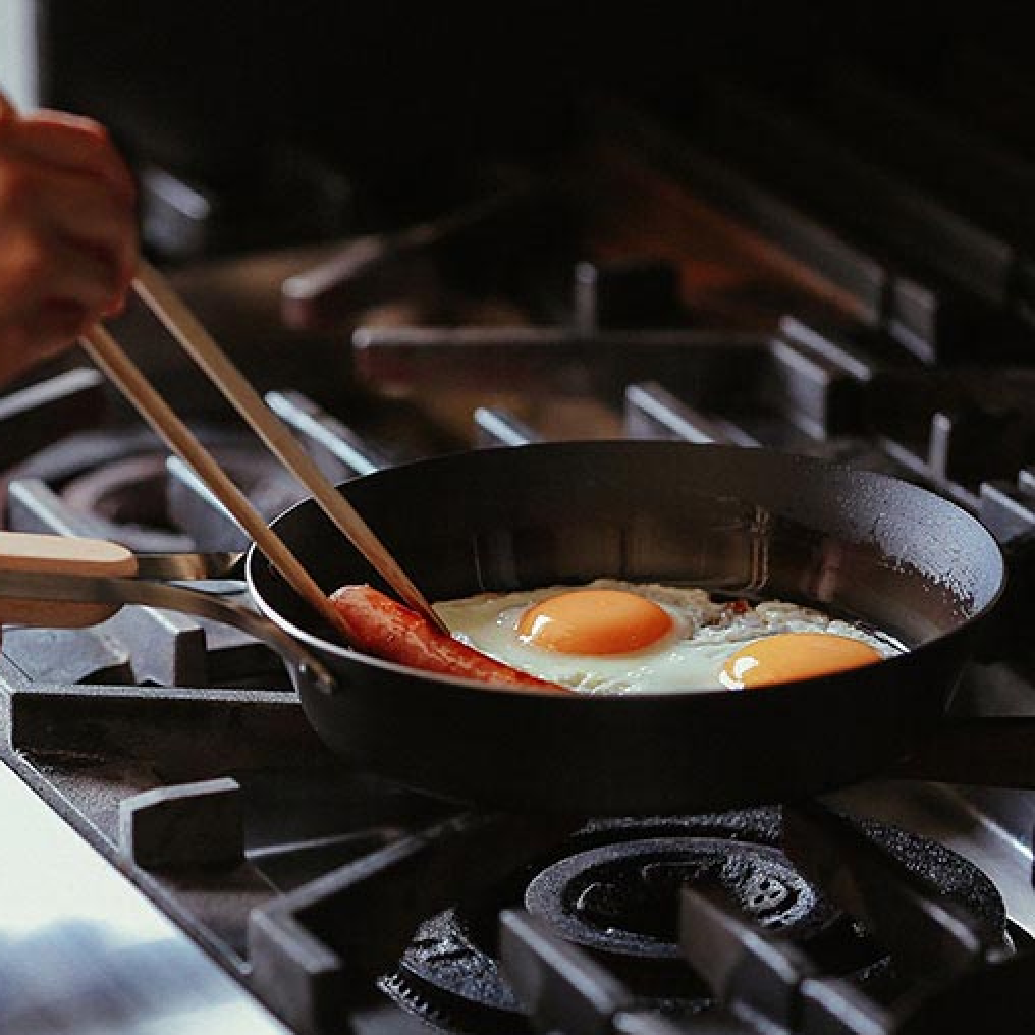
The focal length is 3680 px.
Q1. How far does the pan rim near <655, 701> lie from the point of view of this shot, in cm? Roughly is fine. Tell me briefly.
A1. From the viewpoint of this photo, the pan rim near <655, 701> is 105cm away.

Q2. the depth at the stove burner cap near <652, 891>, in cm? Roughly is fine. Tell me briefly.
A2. From the viewpoint of this photo, the stove burner cap near <652, 891> is 118cm away.

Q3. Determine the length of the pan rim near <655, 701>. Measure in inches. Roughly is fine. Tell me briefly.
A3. The span of the pan rim near <655, 701> along its longest direction is 9in.

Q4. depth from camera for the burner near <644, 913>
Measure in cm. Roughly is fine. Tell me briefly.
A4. Seen from the camera, the burner near <644, 913> lies at a depth of 117cm.

